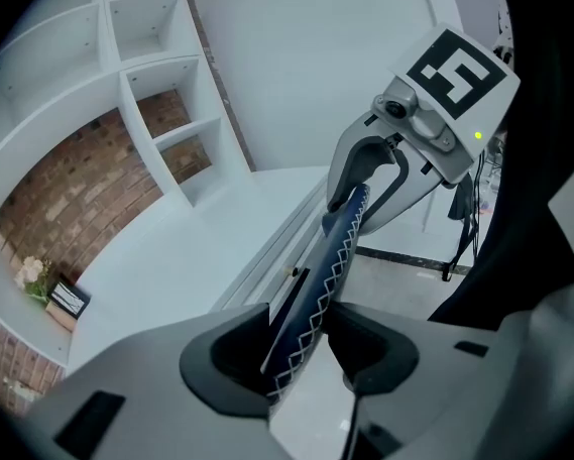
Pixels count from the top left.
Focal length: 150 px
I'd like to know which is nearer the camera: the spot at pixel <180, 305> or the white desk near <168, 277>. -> spot at pixel <180, 305>
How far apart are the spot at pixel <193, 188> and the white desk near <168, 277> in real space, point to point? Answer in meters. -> 0.474
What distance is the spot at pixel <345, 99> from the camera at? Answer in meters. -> 0.491
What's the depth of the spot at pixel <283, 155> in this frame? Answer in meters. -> 0.860
